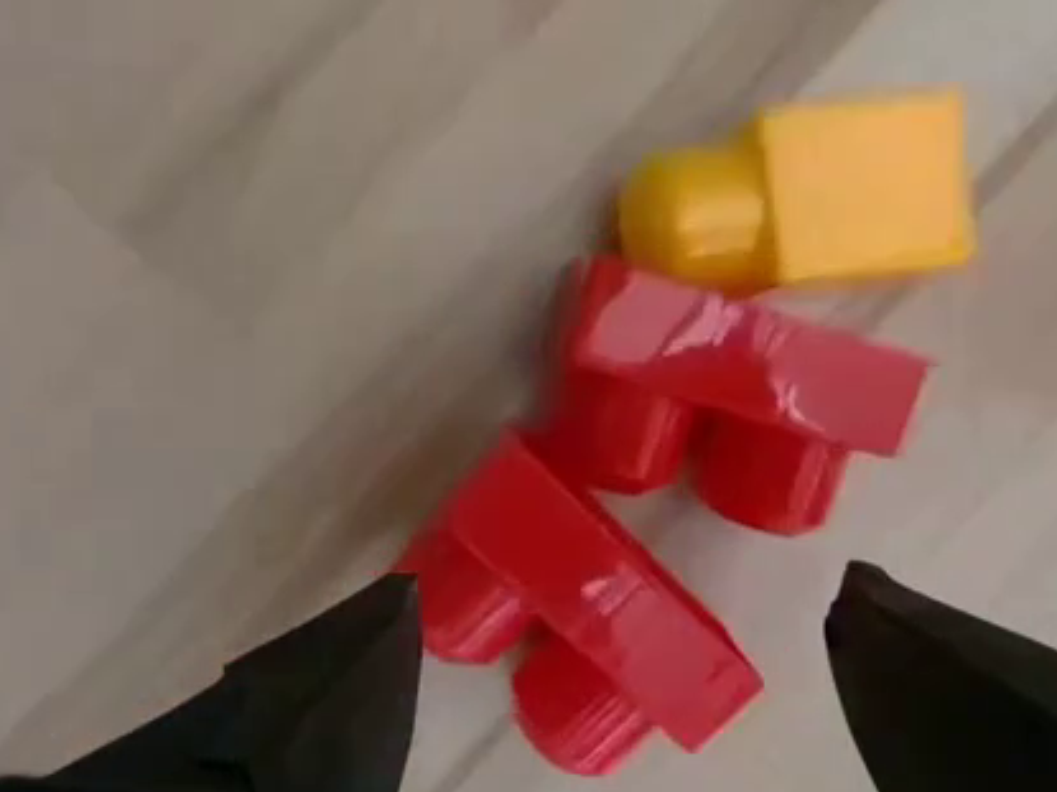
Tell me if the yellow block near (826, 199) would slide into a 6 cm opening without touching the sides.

Yes

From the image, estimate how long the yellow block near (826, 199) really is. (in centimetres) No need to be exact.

6

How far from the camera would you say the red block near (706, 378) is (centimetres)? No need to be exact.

14

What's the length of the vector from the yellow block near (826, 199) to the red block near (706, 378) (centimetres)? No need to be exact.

4

